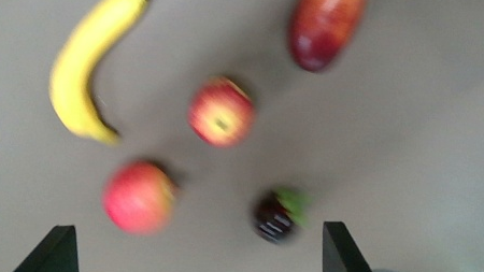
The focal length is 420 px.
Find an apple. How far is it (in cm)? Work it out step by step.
Pixel: (222, 111)
Edges: (199, 136), (243, 91)
Span in pixels = √((243 − 199)² + (136 − 91)²) = 63 px
Actual span ≈ 6.6 cm
Distance from the camera = focal length × actual span / span in pixels = 420 × 6.6 / 63 = 44.0 cm
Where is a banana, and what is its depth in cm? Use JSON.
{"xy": [119, 11], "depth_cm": 42.4}
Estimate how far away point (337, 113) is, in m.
0.51
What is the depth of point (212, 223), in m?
0.55
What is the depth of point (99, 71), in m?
0.47
